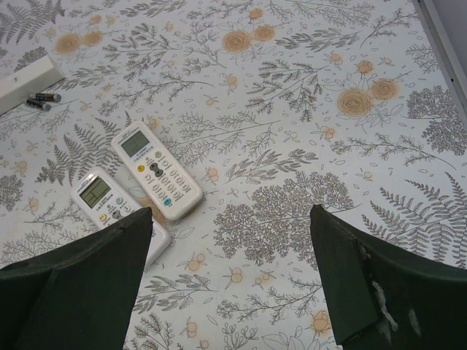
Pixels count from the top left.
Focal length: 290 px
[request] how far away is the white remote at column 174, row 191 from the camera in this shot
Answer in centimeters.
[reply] About 31.3 cm.
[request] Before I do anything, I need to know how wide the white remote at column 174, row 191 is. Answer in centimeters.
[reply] Something like 4.8 cm.
